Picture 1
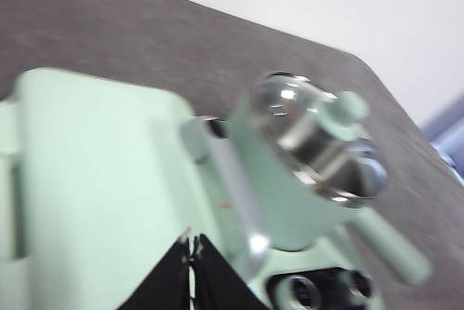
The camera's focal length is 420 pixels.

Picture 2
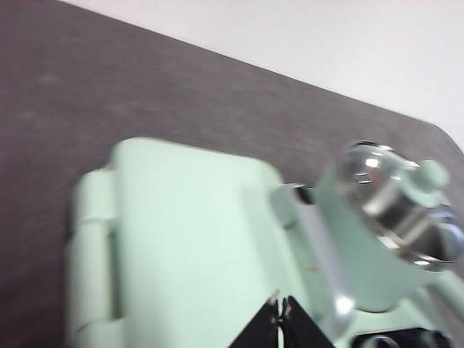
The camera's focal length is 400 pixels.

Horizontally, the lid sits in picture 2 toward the right.
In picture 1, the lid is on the right.
